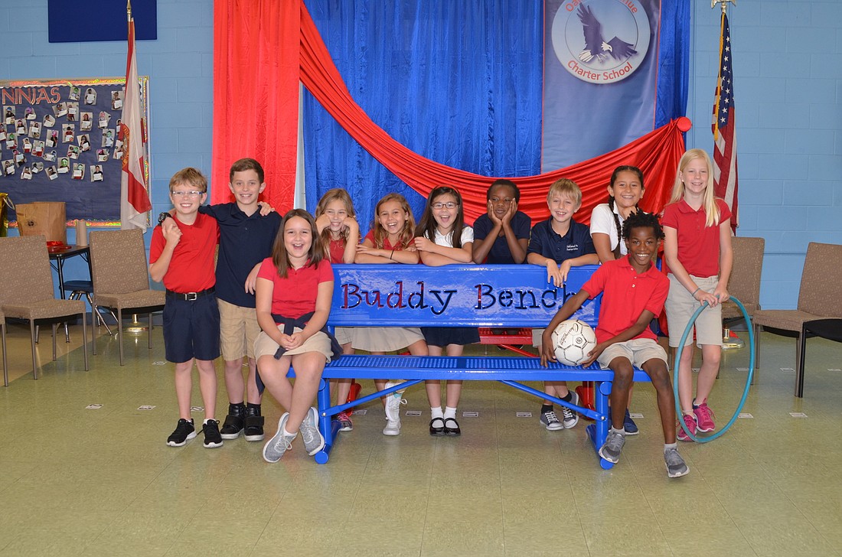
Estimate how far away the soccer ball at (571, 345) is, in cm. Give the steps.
Endpoints: (574, 318), (574, 366)
True span ≈ 22.9 cm
Apparent span = 366 − 318 = 48 px
Focal length ≈ 800 px
Distance = focal length × true span / apparent span = 800 × 22.9 / 48 = 381.7 cm
